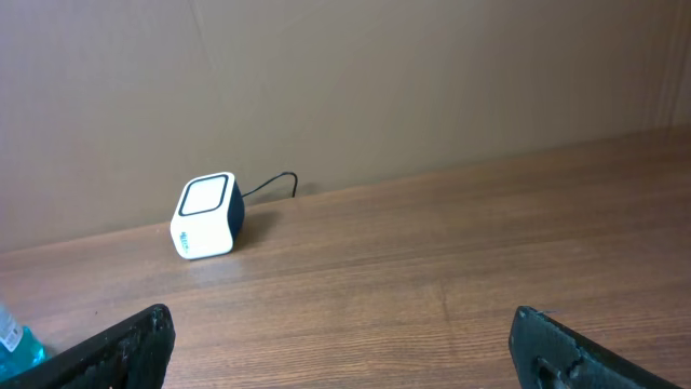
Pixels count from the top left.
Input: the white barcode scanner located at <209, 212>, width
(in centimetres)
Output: 10.8 cm
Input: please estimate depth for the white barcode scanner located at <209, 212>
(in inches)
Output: 20.0 in
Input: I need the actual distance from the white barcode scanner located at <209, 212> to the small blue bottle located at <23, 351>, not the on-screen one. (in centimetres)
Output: 24.6 cm
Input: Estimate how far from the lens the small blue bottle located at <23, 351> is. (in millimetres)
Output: 370 mm
